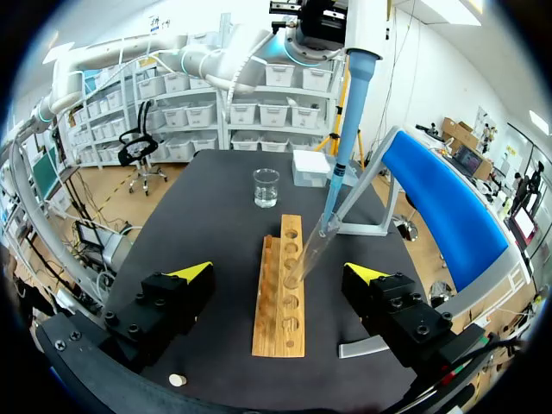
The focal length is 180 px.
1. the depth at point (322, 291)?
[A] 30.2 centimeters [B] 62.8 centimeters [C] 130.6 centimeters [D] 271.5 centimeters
[A]
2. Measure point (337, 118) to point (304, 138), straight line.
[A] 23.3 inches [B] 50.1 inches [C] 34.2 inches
[A]
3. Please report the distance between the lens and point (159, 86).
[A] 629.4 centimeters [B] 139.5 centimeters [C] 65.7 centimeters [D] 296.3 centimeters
[B]
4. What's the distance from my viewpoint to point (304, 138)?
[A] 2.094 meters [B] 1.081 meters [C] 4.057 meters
[A]
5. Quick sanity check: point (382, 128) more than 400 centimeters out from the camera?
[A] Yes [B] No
[B]
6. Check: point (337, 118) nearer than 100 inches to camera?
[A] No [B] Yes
[B]
